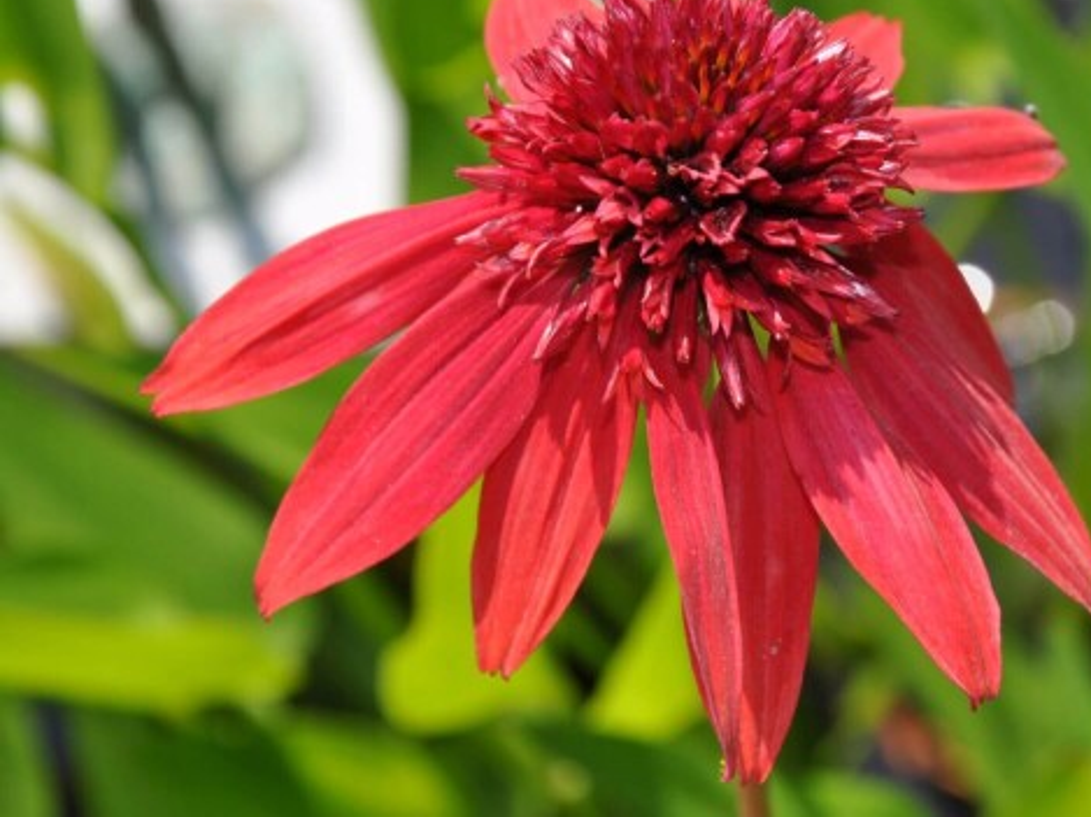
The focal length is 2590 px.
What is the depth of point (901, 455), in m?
0.229
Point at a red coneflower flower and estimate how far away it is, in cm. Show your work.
Position in the image: (682, 320)
Edge pixels: (215, 306), (1010, 382)
Size in the image = √((1010 - 215)² + (382 - 306)²) = 799 px
Physical size ≈ 7.2 cm
Distance from the camera = focal length · physical size / size in the image = 2590 · 7.2 / 799 = 23.3 cm
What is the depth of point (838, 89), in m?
0.240
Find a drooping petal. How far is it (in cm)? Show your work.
Position in the image: (764, 573)
Edge pixels: (750, 340), (768, 773)
Size in the image = √((768 - 750)² + (773 - 340)²) = 433 px
Physical size ≈ 3.7 cm
Distance from the camera = focal length · physical size / size in the image = 2590 · 3.7 / 433 = 22.1 cm
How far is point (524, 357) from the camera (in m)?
0.232
